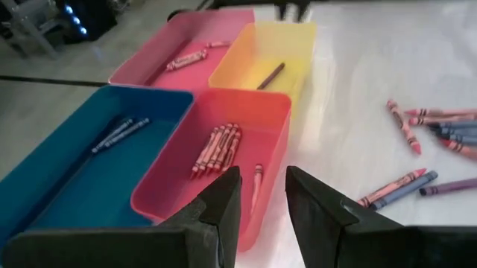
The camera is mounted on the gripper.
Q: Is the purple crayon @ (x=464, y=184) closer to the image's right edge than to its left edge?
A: yes
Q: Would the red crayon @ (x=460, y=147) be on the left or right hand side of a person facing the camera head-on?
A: left
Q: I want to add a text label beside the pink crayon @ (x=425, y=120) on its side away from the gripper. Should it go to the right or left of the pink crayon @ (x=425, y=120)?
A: right
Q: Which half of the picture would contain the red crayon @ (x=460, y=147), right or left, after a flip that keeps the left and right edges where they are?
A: right
